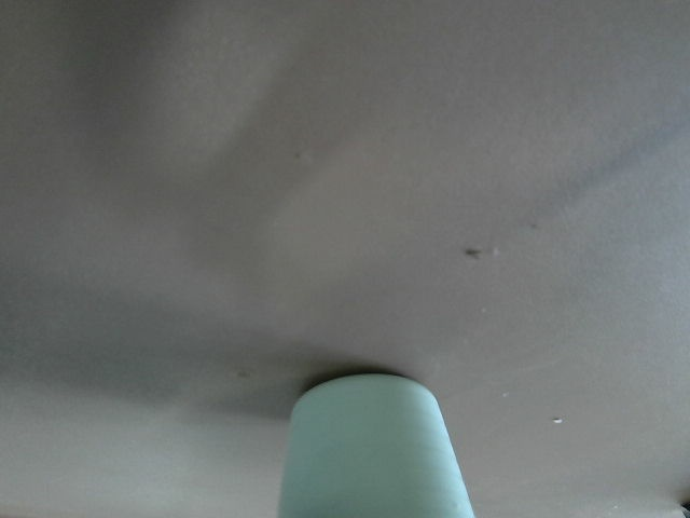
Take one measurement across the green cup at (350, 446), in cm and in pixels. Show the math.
True span ~ 5.5 cm
Opposite edges: (288, 446), (451, 446)
Apparent span = 451 - 288 = 163 px
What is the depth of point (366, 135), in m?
0.101
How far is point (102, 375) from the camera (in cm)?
17.3
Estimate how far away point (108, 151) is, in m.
0.101
